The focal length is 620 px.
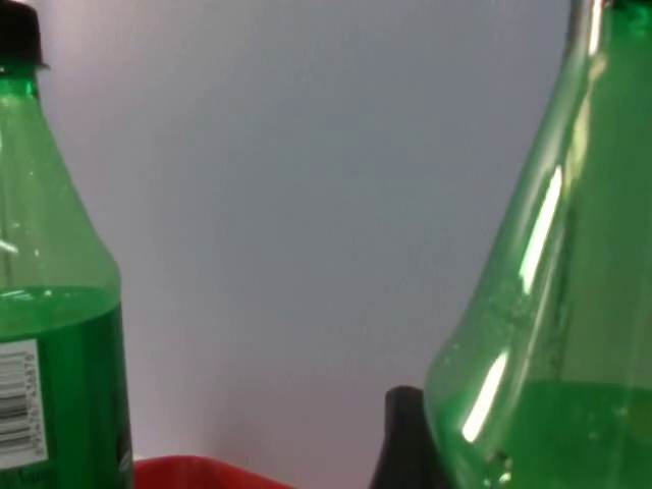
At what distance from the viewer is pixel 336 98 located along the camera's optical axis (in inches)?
11.67

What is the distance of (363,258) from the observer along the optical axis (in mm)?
293

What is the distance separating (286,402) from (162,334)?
0.091 metres

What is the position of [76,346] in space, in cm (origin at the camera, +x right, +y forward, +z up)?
(-6.7, 16.8, -2.3)

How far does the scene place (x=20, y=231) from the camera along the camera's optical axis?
0.161m

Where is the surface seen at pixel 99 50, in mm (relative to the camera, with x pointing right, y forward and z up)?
(-127, 354, 120)

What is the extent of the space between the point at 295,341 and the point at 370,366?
0.042 meters

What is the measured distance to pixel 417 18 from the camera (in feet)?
0.910

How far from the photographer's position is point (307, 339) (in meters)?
0.318

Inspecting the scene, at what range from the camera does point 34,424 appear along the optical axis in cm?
16.3

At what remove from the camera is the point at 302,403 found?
0.329 m

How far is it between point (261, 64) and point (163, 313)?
154 millimetres

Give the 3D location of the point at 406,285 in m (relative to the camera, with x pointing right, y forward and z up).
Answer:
(0.038, 0.286, -0.011)

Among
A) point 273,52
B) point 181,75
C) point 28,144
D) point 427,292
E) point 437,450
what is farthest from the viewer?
point 181,75

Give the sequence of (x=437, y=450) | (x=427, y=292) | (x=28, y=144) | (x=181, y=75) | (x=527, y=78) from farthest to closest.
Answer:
(x=181, y=75) → (x=427, y=292) → (x=527, y=78) → (x=28, y=144) → (x=437, y=450)

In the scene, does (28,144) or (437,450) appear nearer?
(437,450)

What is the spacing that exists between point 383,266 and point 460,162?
59 millimetres

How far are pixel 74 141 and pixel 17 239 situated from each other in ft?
0.777

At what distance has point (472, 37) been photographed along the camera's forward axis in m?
0.266

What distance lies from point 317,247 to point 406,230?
47mm

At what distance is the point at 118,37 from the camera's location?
34.7cm

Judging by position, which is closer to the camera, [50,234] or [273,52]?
[50,234]

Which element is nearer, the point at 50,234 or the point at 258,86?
the point at 50,234
